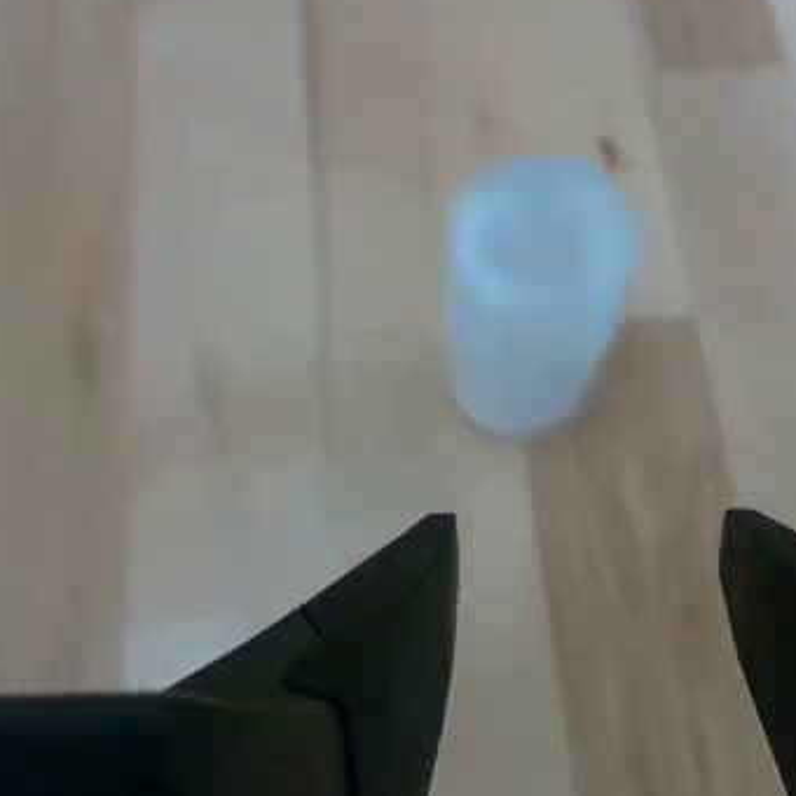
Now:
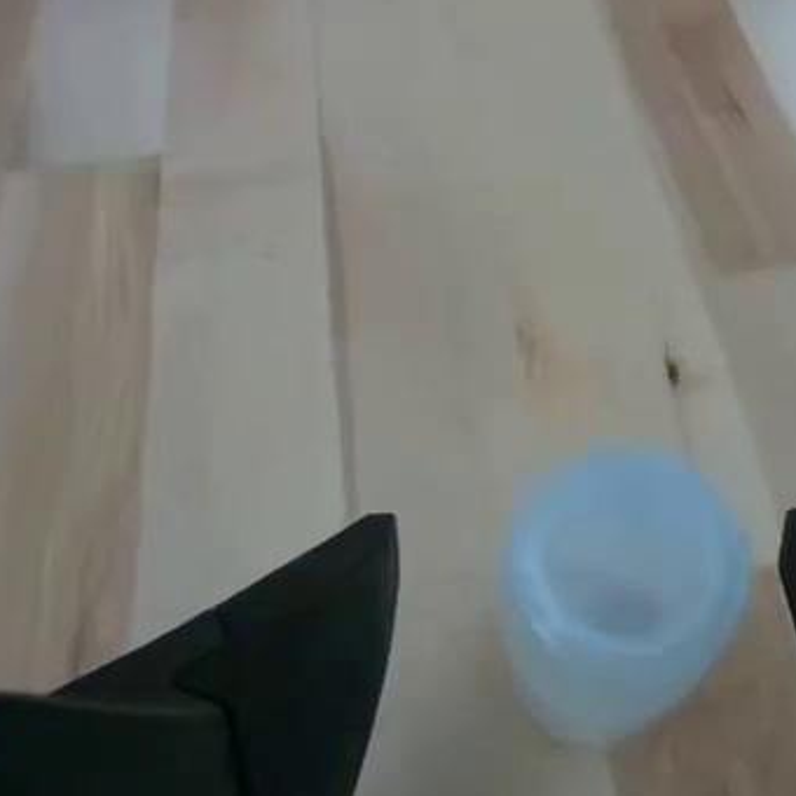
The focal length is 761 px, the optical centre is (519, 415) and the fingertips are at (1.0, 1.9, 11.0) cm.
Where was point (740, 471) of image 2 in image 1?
[657, 239]
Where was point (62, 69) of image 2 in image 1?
out of view
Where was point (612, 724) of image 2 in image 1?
[530, 424]
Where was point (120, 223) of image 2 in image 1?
out of view
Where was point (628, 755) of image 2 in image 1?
[542, 451]
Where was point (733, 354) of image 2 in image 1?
[664, 141]
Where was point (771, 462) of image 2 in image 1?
[684, 234]
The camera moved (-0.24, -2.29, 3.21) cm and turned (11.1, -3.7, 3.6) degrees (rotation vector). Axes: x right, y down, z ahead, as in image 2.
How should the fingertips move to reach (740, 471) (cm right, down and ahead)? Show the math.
Match in image 1: (657, 239)
Lens distortion: small
With the camera's turn undone = (657, 239) rotated by (-11.1, 3.7, -3.6) degrees = (698, 378)
Disparity in y = 378 - 471 = -93 px
Pixels from centre = 378 - 415 = -37 px
Depth = (focal length * move down - pixels from centre * move ahead) / disparity = (761 * (-2.29) - (-37) * 3.21) / (-93) = (-1742.69 - (-118.77)) / (-93) = -1623.92 / (-93) = 17.5 cm
Right of the camera = (x - centre x) * depth / focal length = (740 - 519) * 17.5 / 761 = 5.1 cm
Down from the camera = (y - centre y) * depth / focal length = (471 - 415) * 17.5 / 761 = 1.3 cm
From the fingertips = (right, down, depth) - fingertips = (5.1, 1.3, 17.5) - (1.0, 1.9, 11.0) = (4.1, -0.6, 6.5) cm
Between the fingers? no
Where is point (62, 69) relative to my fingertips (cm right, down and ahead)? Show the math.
Match in image 1: out of view, so can't triangulate
Estimated depth ~ 25.8 cm
Right of the camera ~ -15.7 cm
Down from the camera ~ -11.9 cm
From the fingertips = (right, down, depth) - fingertips = (-15.7, -11.9, 25.8) - (1.0, 1.9, 11.0) = (-16.7, -13.8, 14.8) cm
Between the fingers? no
